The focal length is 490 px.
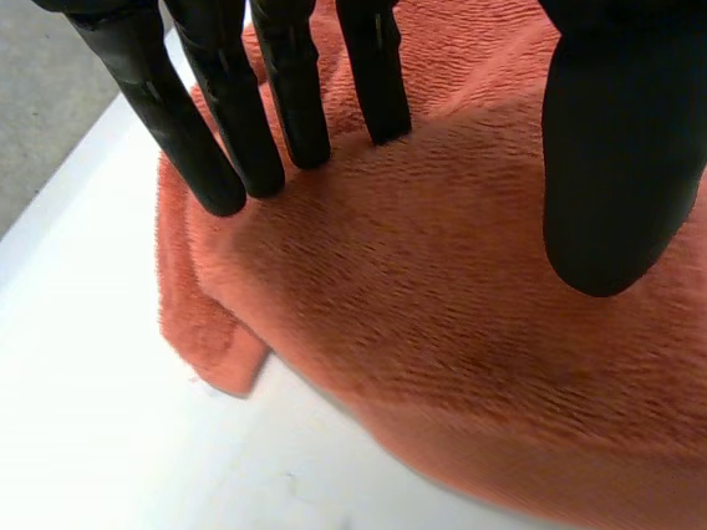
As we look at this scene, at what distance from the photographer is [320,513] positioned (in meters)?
0.131

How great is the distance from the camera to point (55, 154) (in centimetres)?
57.2

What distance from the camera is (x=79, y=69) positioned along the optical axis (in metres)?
0.569

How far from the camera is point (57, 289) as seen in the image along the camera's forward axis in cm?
34.7

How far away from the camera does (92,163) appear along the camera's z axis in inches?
19.09

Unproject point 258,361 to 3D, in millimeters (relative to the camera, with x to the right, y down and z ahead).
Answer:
(-32, 33, 168)

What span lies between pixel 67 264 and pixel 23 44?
1.062 feet

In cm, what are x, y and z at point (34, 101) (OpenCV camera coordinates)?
(-35.5, -18.2, 54.9)

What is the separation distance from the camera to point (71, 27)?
55.5 centimetres

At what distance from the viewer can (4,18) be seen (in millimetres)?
518

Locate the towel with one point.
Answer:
(469, 331)

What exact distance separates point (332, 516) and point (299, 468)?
19mm

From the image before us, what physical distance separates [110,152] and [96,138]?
3.67 inches

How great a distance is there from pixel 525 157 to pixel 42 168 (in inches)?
23.50

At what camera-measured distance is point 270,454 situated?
15.0 cm
